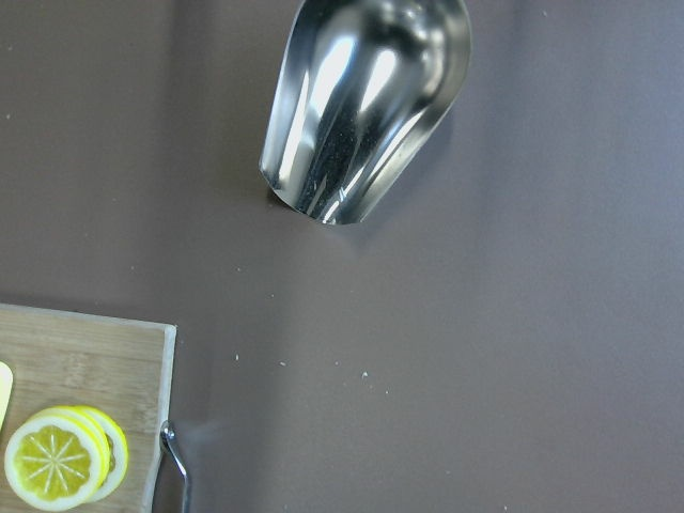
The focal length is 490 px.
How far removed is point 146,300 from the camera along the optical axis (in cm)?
31.3

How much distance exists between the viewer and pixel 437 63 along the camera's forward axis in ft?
0.893

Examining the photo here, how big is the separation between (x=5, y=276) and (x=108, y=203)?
82mm

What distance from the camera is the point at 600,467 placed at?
30.8 centimetres

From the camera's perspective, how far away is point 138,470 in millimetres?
302

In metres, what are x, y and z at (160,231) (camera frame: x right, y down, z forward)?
(-0.115, -0.015, 0.312)

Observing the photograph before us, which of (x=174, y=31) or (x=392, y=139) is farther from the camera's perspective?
(x=174, y=31)

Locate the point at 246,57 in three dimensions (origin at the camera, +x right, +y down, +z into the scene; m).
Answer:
(-0.060, -0.123, 0.308)

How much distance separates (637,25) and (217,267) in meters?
0.298

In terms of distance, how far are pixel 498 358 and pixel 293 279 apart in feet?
0.451

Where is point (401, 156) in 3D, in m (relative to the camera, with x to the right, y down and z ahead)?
(0.033, -0.056, 0.281)

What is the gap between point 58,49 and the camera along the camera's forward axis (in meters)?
0.311

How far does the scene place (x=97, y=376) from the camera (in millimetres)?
300

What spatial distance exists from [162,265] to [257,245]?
0.061 meters

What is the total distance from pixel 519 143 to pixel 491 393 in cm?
15.6

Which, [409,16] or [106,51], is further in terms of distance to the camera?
[106,51]

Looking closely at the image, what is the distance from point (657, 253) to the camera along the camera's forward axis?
303mm

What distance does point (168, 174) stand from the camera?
311 mm

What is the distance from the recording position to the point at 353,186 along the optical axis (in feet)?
0.947

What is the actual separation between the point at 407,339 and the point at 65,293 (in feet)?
0.719
